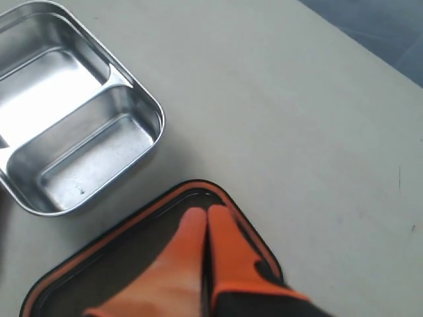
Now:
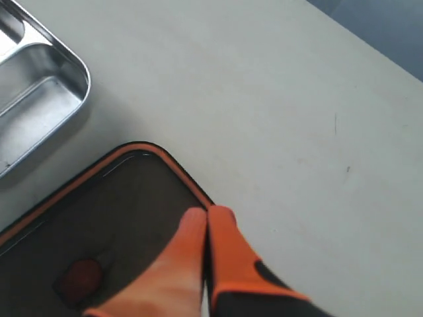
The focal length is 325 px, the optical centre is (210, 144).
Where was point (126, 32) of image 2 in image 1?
[195, 75]
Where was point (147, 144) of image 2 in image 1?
[208, 183]
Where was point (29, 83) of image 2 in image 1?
[107, 119]
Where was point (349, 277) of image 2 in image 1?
out of view
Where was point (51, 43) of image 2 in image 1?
[132, 86]
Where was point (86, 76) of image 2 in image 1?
[160, 117]
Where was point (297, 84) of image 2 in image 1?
[361, 133]
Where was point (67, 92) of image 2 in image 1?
[139, 129]
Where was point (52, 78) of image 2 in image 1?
[127, 115]
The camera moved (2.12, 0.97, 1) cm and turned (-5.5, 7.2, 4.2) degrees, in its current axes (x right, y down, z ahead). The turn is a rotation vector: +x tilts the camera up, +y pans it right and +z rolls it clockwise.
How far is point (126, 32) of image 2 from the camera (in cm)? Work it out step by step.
Same point in image 1: (195, 75)
Lens distortion: small
Without the rotation = (195, 75) rotated by (5.5, -7.2, -4.2) degrees = (146, 43)
Shift in x = 146 - 126 = 20 px
Pixels from centre = 146 - 210 = -64 px
Depth = (focal length × move right - pixels from centre × move ahead) / shift = (325 × 2.12 - (-64) × 1) / 20 = (689 - (-64)) / 20 = 753 / 20 = 37.6 cm
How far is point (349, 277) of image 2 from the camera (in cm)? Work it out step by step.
Same point in image 1: out of view, so can't triangulate
Depth ≈ 34.0 cm
